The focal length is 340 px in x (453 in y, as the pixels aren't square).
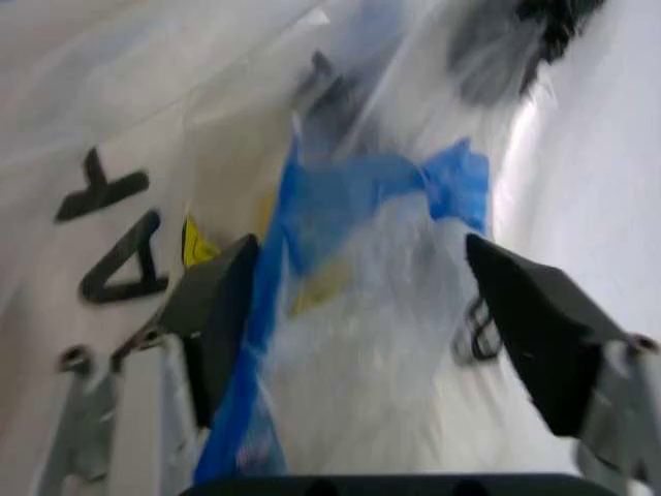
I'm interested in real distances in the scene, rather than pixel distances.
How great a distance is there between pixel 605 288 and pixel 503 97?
0.112m

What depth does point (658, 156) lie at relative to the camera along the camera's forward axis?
0.199 meters

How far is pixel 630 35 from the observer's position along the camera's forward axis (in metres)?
0.202

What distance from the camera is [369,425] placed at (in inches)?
8.09

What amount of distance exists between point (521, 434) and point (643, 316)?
92 millimetres

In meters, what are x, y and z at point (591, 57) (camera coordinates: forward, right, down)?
(0.209, 0.167, -0.091)

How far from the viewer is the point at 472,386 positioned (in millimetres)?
199

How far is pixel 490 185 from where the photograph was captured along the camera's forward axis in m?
0.206

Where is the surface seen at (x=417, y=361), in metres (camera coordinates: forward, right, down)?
(0.203, 0.056, 0.050)

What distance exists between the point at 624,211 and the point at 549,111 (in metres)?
0.065

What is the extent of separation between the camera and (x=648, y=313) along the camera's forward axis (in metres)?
0.203

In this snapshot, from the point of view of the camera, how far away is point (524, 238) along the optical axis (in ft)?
0.690

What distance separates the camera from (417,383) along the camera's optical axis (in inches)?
8.00

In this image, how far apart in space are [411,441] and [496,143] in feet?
0.486

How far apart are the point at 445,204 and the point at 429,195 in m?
0.011

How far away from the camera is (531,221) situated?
214 millimetres

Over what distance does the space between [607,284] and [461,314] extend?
100mm

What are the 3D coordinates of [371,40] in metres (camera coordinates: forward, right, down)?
(0.231, 0.031, -0.109)
